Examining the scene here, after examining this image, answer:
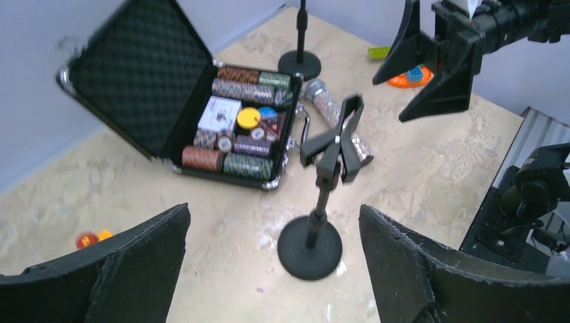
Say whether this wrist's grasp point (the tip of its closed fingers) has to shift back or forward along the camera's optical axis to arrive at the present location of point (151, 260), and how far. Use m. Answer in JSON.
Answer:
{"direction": "back", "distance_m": 0.043}

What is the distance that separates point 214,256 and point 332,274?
0.197 m

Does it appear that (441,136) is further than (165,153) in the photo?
Yes

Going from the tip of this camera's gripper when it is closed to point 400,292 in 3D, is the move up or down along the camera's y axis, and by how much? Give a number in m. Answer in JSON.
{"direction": "down", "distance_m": 0.019}

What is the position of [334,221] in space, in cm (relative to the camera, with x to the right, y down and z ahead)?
(8.1, 10.2, 52.0)

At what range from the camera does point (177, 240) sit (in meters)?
0.131

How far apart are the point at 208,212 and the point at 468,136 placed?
1.882 feet

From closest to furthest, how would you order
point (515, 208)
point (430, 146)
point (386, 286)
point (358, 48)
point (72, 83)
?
1. point (386, 286)
2. point (72, 83)
3. point (515, 208)
4. point (430, 146)
5. point (358, 48)

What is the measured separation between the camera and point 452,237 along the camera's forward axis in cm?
50.8

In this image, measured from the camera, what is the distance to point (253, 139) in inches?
21.96

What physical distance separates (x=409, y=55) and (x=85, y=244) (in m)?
0.551

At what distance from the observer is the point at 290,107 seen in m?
0.619

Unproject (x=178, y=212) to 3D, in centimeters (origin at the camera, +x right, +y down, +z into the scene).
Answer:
(-5.1, 2.2, 13.2)

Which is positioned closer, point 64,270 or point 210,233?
point 64,270

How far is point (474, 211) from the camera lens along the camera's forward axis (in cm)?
53.7

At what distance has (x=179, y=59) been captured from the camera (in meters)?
0.596

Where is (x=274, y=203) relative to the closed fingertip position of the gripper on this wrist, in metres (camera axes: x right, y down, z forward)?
(-0.020, 0.049, 0.387)

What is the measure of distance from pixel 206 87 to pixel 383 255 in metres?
0.610

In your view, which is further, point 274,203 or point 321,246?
point 274,203

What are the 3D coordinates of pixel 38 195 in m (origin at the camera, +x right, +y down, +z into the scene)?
(-0.467, 0.058, 0.531)

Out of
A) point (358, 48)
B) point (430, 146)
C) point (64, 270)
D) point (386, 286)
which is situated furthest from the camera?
point (358, 48)

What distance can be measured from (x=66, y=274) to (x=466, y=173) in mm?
661

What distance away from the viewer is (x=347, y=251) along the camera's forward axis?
492 mm

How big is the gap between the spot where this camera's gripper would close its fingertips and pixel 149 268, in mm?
63

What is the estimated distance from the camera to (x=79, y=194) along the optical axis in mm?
534

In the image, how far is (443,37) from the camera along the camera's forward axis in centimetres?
36.9

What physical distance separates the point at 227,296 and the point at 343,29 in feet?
2.468
